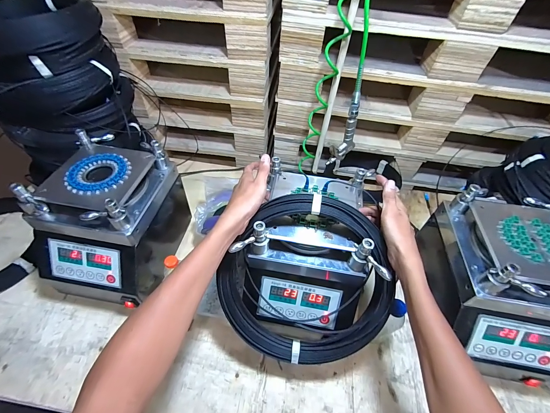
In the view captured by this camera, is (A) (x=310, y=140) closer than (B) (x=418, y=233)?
No

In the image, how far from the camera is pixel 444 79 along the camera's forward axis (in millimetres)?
752

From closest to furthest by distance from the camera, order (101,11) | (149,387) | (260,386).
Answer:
(149,387) → (260,386) → (101,11)

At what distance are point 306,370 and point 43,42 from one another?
3.310 ft

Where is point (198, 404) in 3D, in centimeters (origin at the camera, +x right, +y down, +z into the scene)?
(-15.1, 38.9, 51.0)

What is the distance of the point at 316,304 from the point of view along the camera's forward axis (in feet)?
1.636

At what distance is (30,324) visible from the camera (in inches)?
23.20

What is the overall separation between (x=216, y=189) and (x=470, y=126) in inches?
32.15

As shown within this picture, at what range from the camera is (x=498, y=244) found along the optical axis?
1.513ft

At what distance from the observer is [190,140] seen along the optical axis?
112.1 cm

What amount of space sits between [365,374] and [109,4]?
1.177 m

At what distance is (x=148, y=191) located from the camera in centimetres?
56.3

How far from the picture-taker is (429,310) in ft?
1.141

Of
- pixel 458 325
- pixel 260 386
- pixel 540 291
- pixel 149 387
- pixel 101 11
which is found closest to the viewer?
pixel 149 387

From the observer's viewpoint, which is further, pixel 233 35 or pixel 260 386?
pixel 233 35

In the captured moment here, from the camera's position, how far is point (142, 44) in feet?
2.780

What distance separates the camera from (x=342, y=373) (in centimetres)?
55.7

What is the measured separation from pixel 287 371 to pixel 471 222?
488 millimetres

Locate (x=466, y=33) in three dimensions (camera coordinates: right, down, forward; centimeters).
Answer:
(49.1, -44.2, 67.1)

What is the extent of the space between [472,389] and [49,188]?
729mm

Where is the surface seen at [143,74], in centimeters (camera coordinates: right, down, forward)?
(-47.6, -47.4, 93.4)

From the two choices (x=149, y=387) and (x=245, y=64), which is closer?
(x=149, y=387)

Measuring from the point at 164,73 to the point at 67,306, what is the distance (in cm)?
85.6
